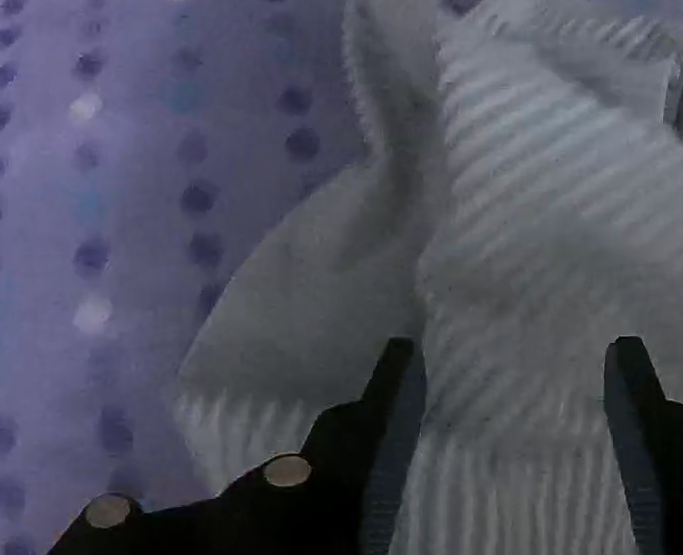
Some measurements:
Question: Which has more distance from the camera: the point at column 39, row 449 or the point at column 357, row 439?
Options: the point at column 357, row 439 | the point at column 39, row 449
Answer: the point at column 39, row 449

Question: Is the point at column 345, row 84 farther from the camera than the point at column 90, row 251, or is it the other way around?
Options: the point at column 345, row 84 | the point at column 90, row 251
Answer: the point at column 345, row 84

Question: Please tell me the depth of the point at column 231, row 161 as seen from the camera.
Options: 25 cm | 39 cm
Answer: 25 cm

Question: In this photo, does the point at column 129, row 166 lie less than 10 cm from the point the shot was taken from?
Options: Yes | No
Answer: No

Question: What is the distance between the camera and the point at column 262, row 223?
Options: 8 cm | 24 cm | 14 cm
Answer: 24 cm

